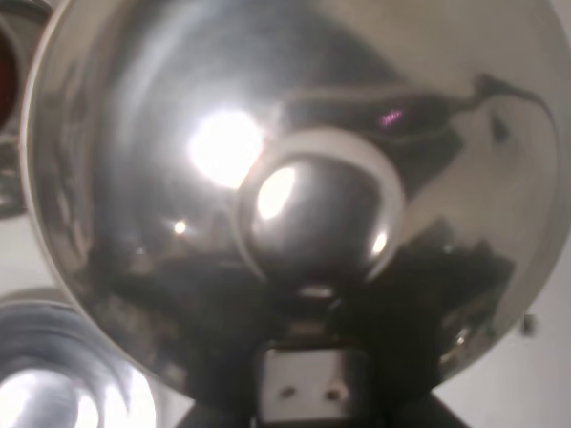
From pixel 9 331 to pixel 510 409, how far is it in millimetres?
220

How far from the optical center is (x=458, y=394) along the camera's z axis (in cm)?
26.8

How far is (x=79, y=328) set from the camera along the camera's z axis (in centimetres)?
23.3

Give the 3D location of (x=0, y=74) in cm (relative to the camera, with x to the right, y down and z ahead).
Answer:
(-10.6, -5.2, 21.7)

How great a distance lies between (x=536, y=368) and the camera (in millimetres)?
274

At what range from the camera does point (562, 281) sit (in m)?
0.276

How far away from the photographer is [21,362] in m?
0.230

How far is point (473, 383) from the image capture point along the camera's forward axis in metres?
0.268

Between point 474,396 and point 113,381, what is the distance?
160 mm

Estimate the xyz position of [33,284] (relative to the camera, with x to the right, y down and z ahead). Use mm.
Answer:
(-99, 28, 230)

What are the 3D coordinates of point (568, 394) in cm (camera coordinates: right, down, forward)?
(13.4, 8.5, 27.9)

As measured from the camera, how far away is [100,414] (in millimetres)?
235

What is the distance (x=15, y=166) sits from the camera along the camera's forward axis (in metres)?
0.223

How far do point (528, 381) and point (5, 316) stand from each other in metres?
0.229

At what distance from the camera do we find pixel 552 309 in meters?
0.275

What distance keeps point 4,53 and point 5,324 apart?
10.3 centimetres
